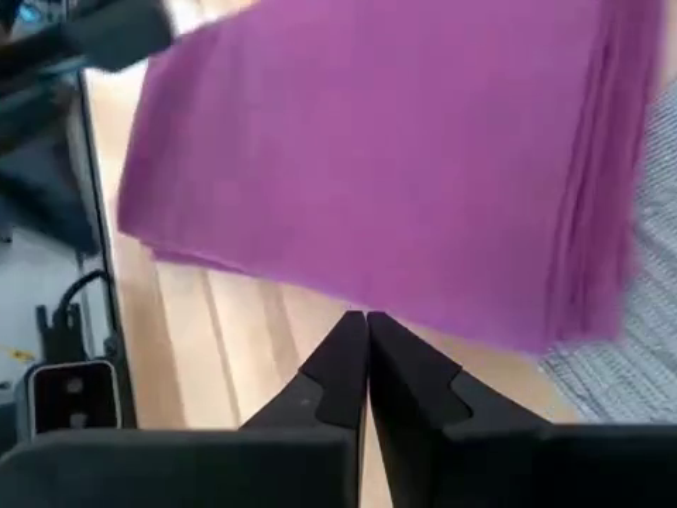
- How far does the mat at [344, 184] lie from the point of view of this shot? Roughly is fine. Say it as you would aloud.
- One hundred sixty-five millimetres.
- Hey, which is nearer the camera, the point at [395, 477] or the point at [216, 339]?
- The point at [395, 477].
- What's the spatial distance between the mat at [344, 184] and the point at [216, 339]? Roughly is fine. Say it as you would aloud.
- One hundred two millimetres.
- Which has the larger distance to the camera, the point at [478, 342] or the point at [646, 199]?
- The point at [478, 342].
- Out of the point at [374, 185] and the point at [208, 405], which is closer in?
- The point at [374, 185].
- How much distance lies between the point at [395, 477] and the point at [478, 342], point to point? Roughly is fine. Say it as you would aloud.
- Sixty-three millimetres.
